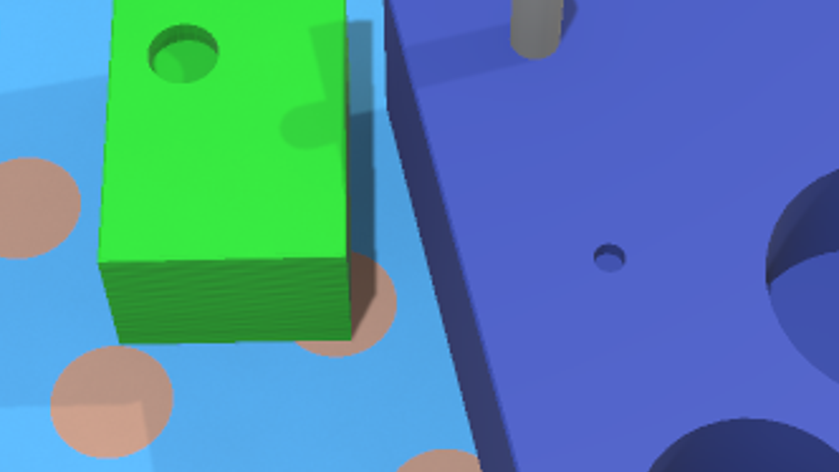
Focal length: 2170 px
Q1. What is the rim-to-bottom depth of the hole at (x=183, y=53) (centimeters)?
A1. About 0.5 centimetres.

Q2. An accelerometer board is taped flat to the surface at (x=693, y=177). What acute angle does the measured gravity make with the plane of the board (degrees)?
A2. About 90 deg.

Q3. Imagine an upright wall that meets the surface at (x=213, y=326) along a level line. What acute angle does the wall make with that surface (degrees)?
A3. About 0 deg.

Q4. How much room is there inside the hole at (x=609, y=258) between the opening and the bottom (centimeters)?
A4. About 0.4 centimetres.

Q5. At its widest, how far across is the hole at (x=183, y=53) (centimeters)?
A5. About 1.3 centimetres.

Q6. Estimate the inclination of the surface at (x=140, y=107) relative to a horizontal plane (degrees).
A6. About 0 deg.

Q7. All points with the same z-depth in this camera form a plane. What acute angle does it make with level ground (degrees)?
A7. About 29 deg.

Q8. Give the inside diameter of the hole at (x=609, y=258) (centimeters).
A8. About 0.5 centimetres.

